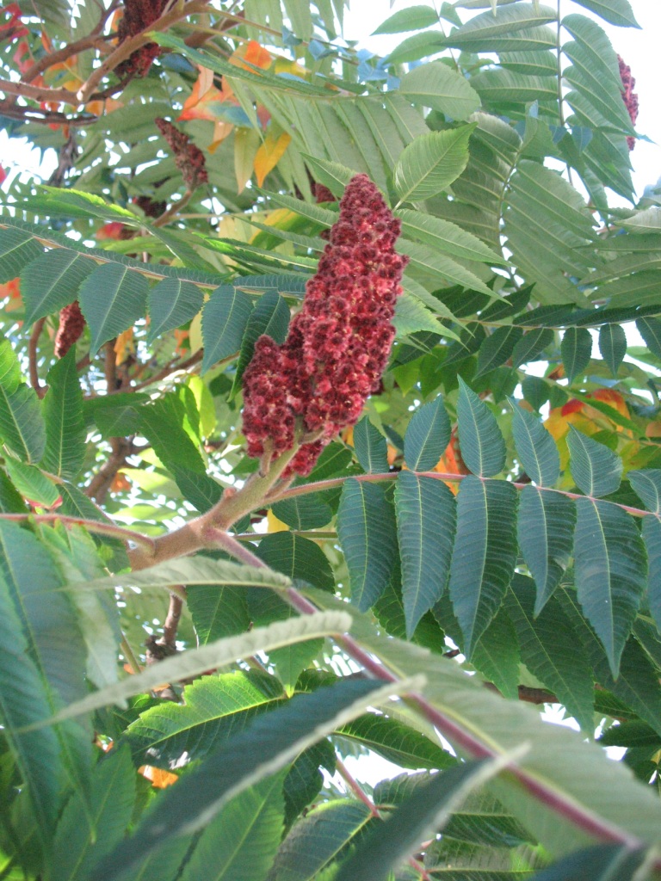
farther object (the red fruit cluster at (328, 338) | the orange leaf at (269, 154)) ... The orange leaf.
the pointed leaflet at (481, 554) width estimate ... 3 cm.
estimated width of the red fruit cluster at (328, 338) ... 5 cm.
